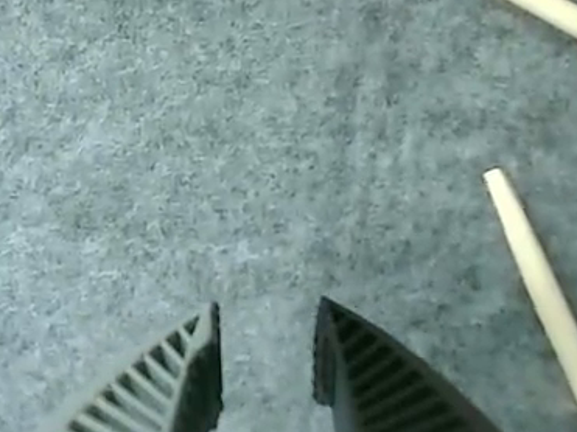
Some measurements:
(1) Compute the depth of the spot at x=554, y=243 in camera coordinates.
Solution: About 151 mm.
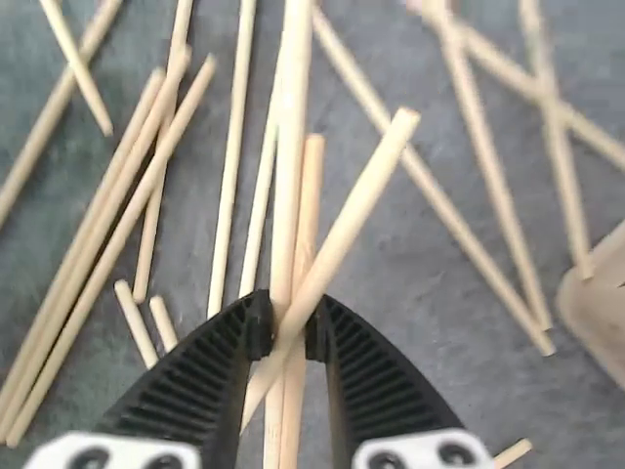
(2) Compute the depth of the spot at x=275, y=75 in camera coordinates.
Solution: About 193 mm.
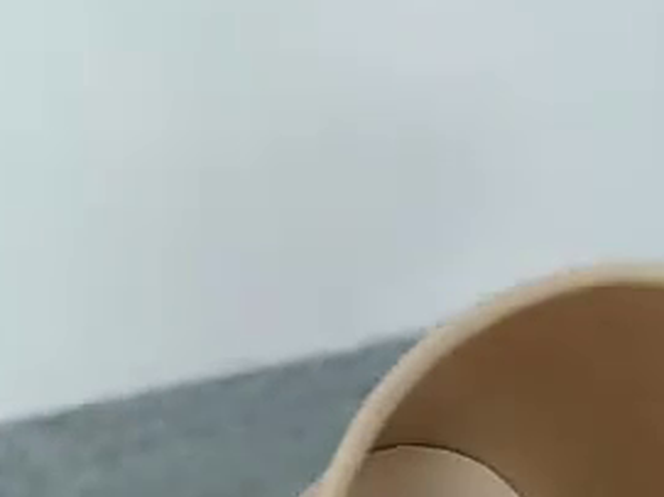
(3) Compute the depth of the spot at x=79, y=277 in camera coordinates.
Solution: About 389 mm.
